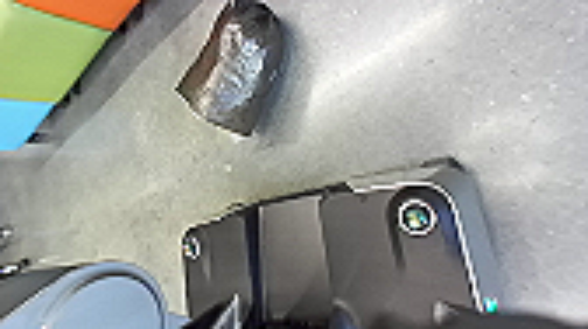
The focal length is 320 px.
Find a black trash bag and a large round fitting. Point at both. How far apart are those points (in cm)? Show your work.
Black trash bag: pixel (243, 75), depth ≈ 80.5 cm
Large round fitting: pixel (414, 218), depth ≈ 47.8 cm
Gap in the image plane ≈ 43.9 cm
Depth gap = 80.5 - 47.8 = 32.7 cm
Total distance = sqrt(gap in the image plane^2 + depth gap^2) = sqrt(43.9^2 + 32.7^2) = 54.7 cm
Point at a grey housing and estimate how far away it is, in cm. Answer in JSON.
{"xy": [99, 299], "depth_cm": 30.4}
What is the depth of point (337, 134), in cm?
86.1
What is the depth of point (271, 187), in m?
0.987
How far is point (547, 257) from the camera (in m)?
0.623
